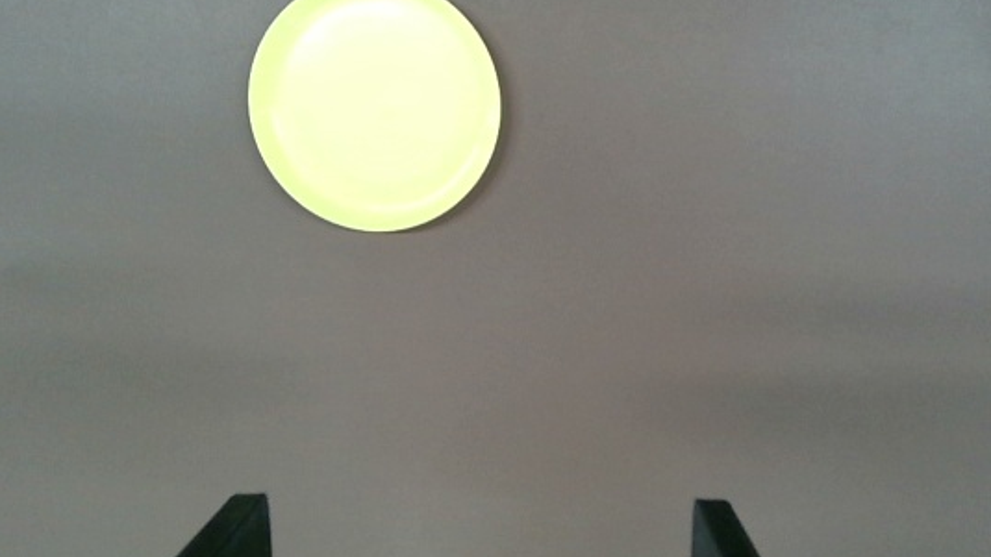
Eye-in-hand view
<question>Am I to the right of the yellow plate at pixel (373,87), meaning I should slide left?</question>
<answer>yes</answer>
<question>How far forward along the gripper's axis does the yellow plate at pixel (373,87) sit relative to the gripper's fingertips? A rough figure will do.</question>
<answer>About 0.39 m along the axis.</answer>
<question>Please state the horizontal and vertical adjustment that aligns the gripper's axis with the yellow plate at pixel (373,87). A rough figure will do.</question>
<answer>It's 0.11 m to the left and 0.14 m up in the gripper's frame.</answer>
